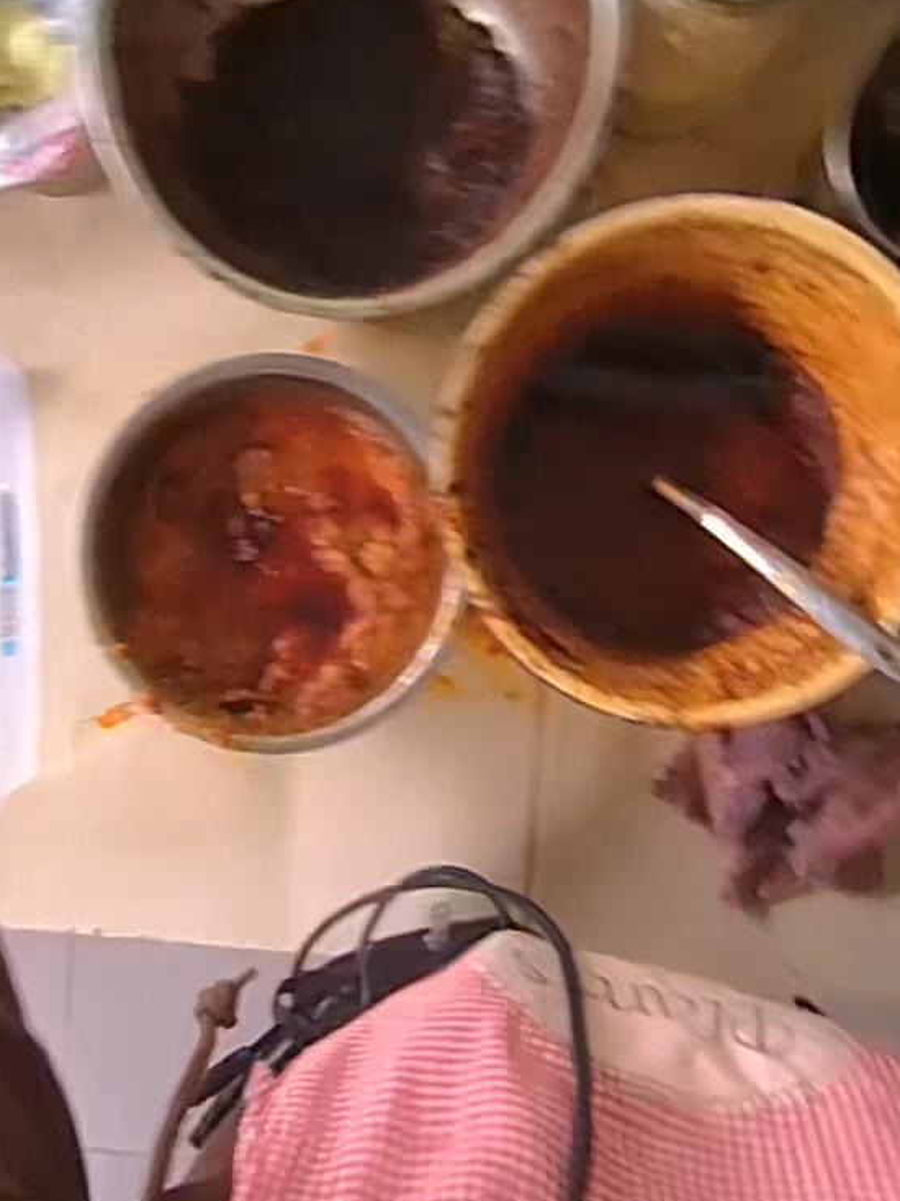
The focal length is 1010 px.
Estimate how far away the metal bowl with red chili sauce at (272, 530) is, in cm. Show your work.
Edges: (272, 353), (272, 755)
Real size ≈ 22.9 cm
Size in pixels = 755 - 353 = 402 px
Depth = focal length · real size / size in pixels = 1010 · 22.9 / 402 = 57.5 cm
